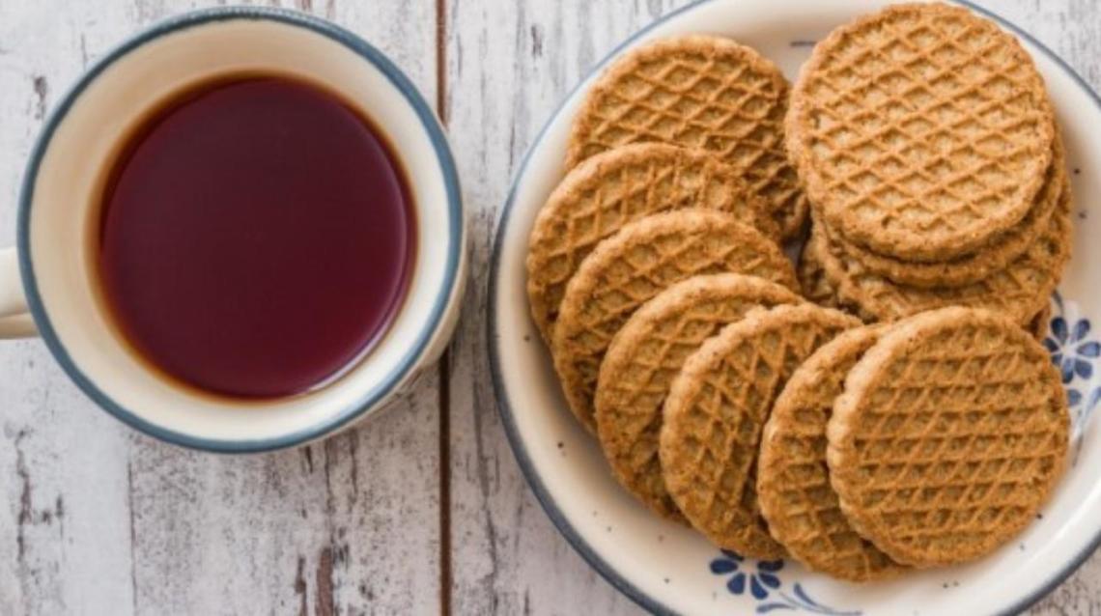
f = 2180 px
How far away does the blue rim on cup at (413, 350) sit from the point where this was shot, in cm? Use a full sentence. The blue rim on cup at (413, 350) has a depth from the camera of 44.5 cm.
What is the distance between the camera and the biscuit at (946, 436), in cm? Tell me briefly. The biscuit at (946, 436) sits 47.4 cm from the camera.
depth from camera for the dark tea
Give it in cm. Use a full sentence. In camera coordinates, the dark tea has a depth of 46.4 cm.
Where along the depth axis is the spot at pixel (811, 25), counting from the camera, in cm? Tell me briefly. The spot at pixel (811, 25) sits 50.0 cm from the camera.
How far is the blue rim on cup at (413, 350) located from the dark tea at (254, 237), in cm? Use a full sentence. Between the blue rim on cup at (413, 350) and the dark tea at (254, 237), the distance is 4.7 cm.
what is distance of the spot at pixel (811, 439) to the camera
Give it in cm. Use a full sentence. From the viewpoint of this photo, the spot at pixel (811, 439) is 46.8 cm away.
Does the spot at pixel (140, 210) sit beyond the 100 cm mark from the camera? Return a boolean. false
